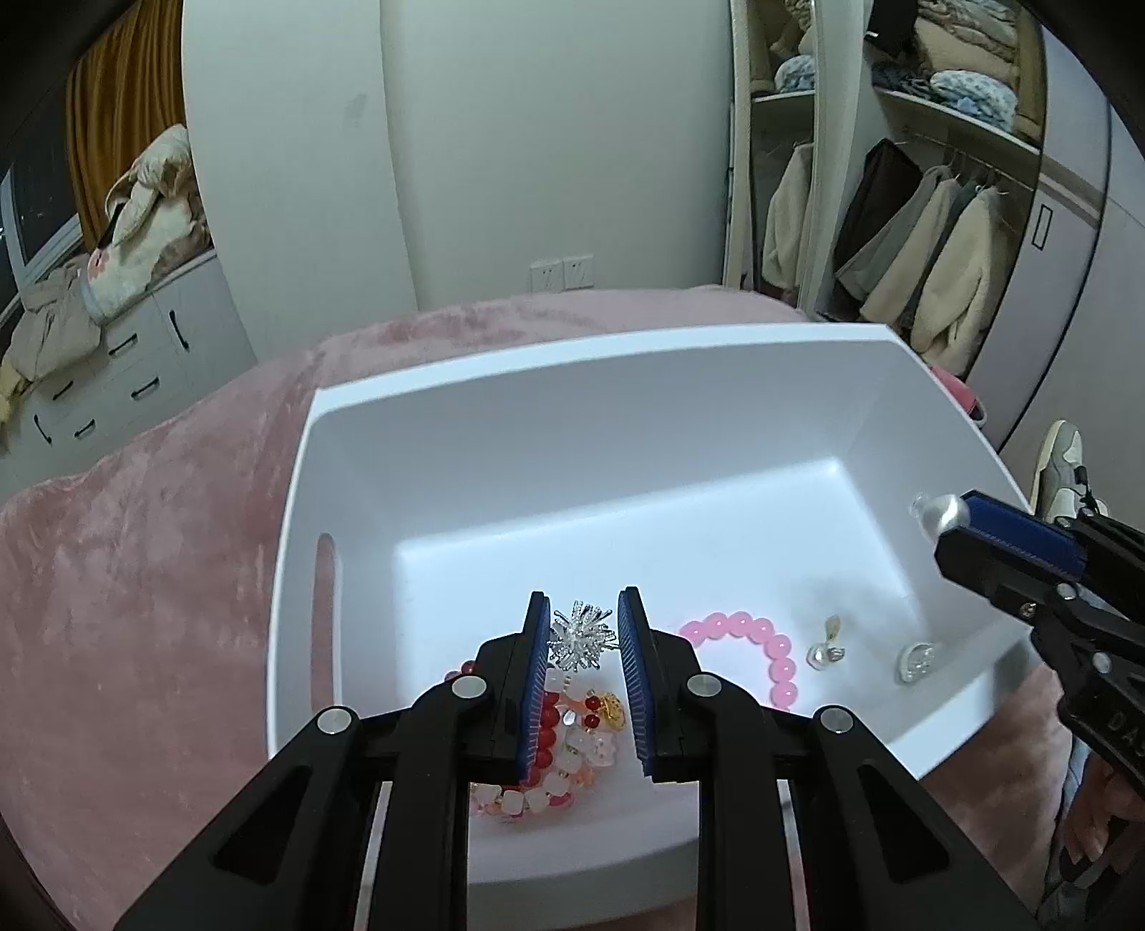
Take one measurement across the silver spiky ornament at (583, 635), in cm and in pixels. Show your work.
Real size ≈ 2.0 cm
Opposite edges: (582, 669), (585, 603)
Size in pixels = √((585 - 582)² + (669 - 603)²) = 66 px
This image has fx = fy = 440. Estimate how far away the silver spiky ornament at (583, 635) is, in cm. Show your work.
Depth = focal length · real size / size in pixels = 440 · 2.0 / 66 = 13.3 cm
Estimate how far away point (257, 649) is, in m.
0.177
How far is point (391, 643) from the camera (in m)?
0.184
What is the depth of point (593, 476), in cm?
21.4
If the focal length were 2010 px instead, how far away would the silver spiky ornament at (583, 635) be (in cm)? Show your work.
Depth = focal length · real size / size in pixels = 2010 · 2.0 / 66 = 60.9 cm
